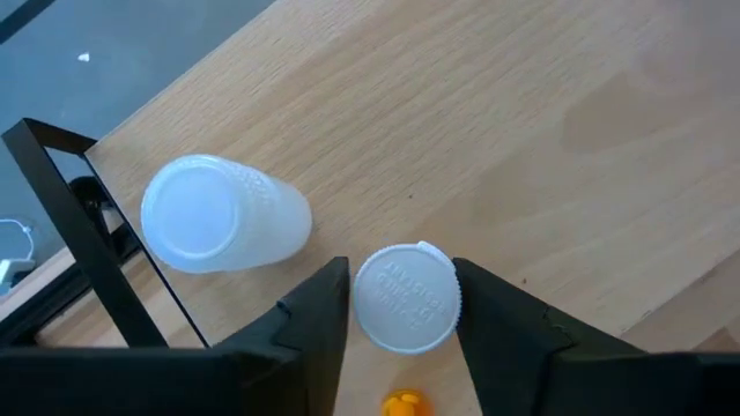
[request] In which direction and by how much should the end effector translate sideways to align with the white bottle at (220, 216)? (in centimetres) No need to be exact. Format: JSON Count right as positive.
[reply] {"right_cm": -5}
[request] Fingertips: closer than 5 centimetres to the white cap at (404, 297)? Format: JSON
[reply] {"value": true}
